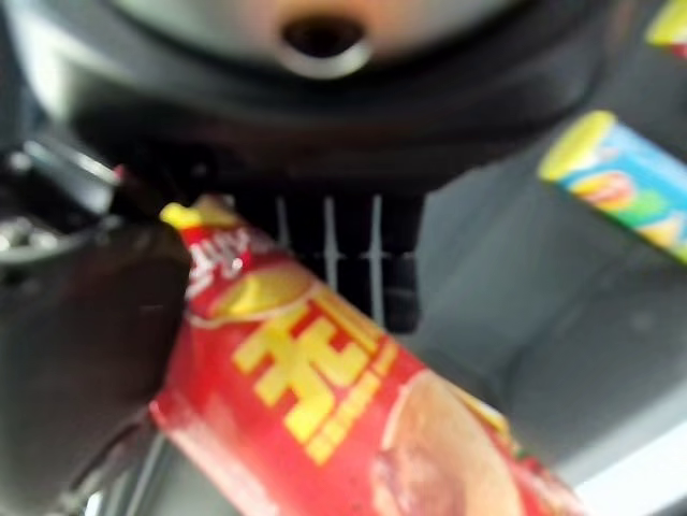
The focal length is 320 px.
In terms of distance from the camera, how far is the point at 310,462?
0.240ft

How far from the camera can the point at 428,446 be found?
7.7 cm

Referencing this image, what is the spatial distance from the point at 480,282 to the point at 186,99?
1.325 ft

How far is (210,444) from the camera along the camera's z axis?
0.246 feet

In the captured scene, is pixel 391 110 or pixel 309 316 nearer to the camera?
pixel 391 110

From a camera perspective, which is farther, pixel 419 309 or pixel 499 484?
pixel 419 309

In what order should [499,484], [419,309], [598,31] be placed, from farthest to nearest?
[419,309], [499,484], [598,31]

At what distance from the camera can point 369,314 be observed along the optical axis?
4.82 inches

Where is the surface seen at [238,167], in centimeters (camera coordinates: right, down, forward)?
(-2.1, -2.1, 6.7)

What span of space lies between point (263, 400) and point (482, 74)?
75 mm

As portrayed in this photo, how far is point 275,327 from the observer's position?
3.10 inches

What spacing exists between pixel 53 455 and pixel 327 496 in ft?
0.18

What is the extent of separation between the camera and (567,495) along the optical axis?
0.09 m

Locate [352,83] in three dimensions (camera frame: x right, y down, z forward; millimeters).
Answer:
(1, -27, 48)

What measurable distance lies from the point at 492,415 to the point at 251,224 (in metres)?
0.09

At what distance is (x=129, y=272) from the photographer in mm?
61

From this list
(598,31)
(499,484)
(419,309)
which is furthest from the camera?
(419,309)

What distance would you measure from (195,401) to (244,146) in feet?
0.19

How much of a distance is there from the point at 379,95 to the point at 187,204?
0.148 feet

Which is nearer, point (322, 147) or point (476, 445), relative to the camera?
point (322, 147)

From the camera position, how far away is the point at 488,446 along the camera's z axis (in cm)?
8.2

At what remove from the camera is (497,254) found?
0.38m

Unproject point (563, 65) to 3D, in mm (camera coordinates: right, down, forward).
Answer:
(31, -29, 46)
